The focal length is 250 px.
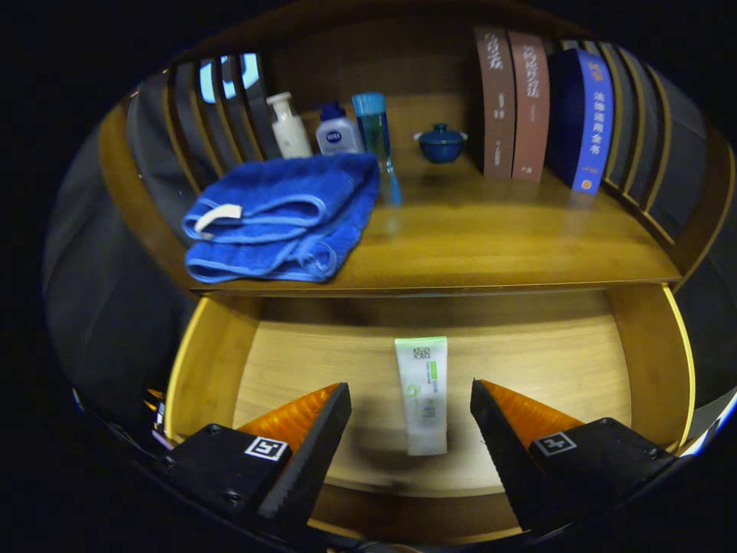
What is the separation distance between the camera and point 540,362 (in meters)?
0.202

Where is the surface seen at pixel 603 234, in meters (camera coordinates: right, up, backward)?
(0.219, 0.051, -0.158)

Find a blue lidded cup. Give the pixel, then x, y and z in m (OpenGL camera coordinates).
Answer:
(441, 144), at (0.084, 0.197, -0.271)

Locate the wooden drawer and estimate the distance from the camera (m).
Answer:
(209,369), 0.228 m

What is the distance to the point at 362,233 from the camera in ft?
0.741

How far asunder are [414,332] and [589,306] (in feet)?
0.747

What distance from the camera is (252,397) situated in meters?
0.255

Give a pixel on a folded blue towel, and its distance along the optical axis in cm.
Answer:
(282, 219), 18.8 cm

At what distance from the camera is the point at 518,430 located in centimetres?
6.8

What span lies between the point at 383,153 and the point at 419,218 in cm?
14.7

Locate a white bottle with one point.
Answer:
(289, 127)

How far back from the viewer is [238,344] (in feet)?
0.932

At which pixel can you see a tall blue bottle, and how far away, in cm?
(379, 134), 27.3 cm

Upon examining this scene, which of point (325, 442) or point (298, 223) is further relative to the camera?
point (298, 223)

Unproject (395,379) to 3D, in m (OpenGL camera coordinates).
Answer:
(0.025, -0.122, -0.239)

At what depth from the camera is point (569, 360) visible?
0.191 metres

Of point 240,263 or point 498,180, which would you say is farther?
point 498,180

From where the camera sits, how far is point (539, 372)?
196 mm

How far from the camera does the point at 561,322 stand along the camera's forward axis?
0.222 m

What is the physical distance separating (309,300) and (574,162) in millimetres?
408

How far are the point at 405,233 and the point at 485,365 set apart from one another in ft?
0.559

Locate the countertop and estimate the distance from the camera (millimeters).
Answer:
(497, 238), 185 millimeters

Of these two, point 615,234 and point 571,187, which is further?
point 571,187
